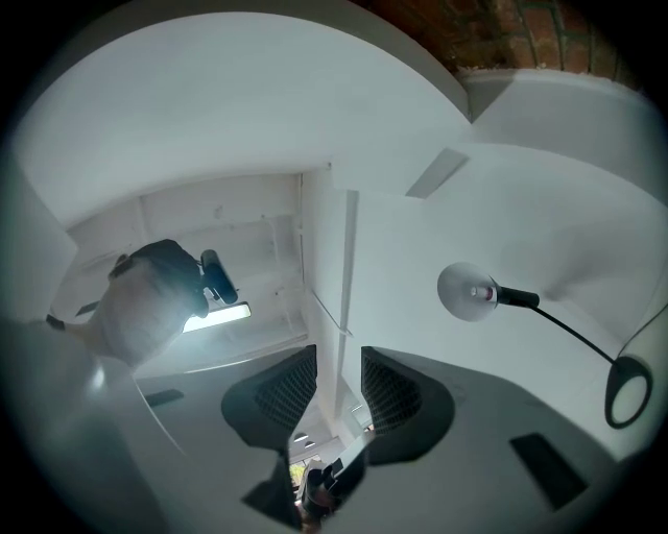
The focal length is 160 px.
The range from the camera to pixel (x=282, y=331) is 2693 mm.
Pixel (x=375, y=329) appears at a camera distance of 1033 mm.
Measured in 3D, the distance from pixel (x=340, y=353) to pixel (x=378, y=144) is 1811 mm.
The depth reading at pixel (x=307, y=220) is 1529 mm.
